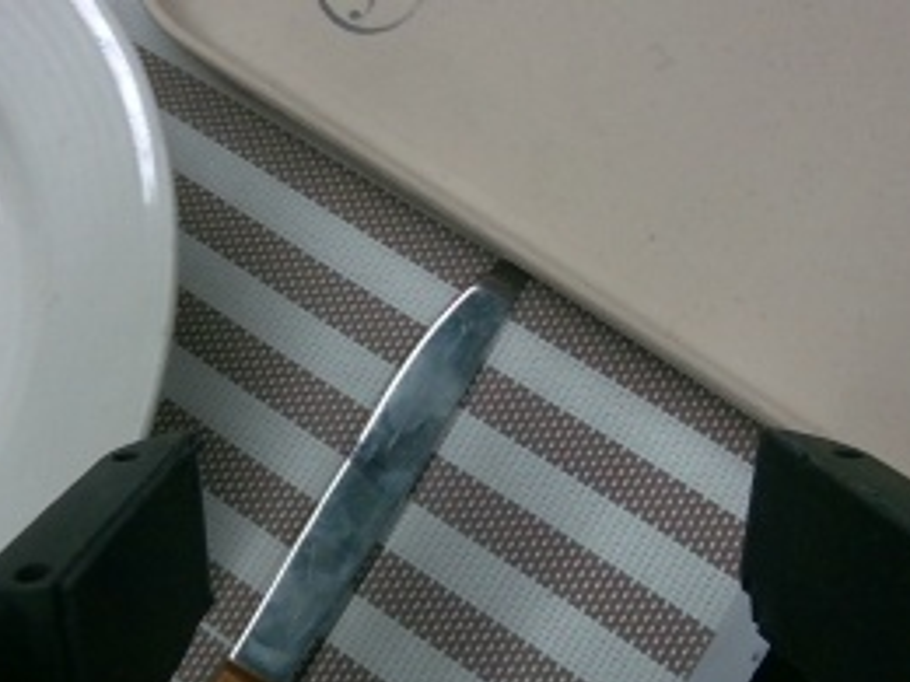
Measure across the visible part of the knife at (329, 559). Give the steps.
Actual size ~ 1.5 cm
Edge pixels: (300, 542), (360, 578)
Size in pixels = sqrt((360 - 300)**2 + (578 - 542)**2) = 70 px
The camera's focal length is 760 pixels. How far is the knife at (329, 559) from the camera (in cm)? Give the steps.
Depth = focal length * actual size / size in pixels = 760 * 1.5 / 70 = 16.3 cm
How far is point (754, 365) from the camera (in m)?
0.160
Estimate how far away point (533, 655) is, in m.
0.155
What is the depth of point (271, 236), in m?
0.177
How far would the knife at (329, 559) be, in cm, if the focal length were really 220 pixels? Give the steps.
Depth = focal length * actual size / size in pixels = 220 * 1.5 / 70 = 4.7 cm
